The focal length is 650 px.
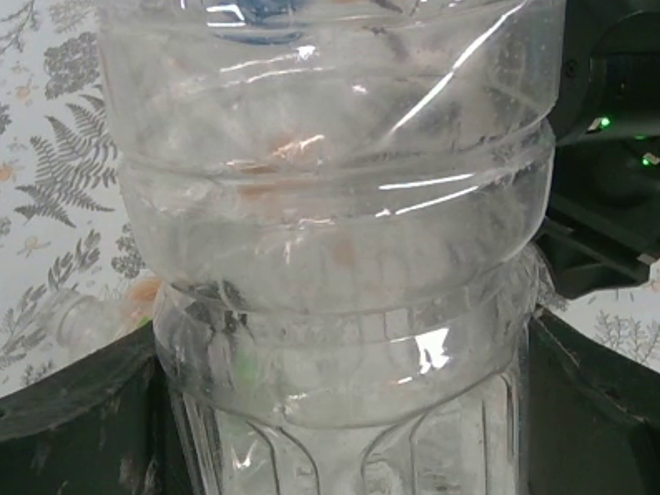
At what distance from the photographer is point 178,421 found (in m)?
0.11

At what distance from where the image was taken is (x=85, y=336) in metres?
0.42

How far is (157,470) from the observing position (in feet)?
0.34

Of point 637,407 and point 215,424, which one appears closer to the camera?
point 637,407

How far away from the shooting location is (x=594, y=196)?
12.61 inches

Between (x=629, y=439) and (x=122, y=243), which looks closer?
(x=629, y=439)

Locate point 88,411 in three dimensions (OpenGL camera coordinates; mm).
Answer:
(-29, -20, -82)

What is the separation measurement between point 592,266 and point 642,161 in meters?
0.09

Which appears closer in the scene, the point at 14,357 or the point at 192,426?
the point at 192,426

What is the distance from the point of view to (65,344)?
0.42 metres

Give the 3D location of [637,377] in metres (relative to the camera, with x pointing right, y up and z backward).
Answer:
(0.043, -0.018, -0.089)

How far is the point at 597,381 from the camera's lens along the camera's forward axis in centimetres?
8.8

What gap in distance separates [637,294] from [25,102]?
18.86 inches

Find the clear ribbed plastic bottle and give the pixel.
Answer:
(334, 148)

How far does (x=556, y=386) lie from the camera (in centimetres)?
10.1

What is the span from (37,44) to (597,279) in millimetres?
482

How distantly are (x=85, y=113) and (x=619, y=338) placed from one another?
42.2 centimetres

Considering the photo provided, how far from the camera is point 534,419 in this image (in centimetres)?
11.7
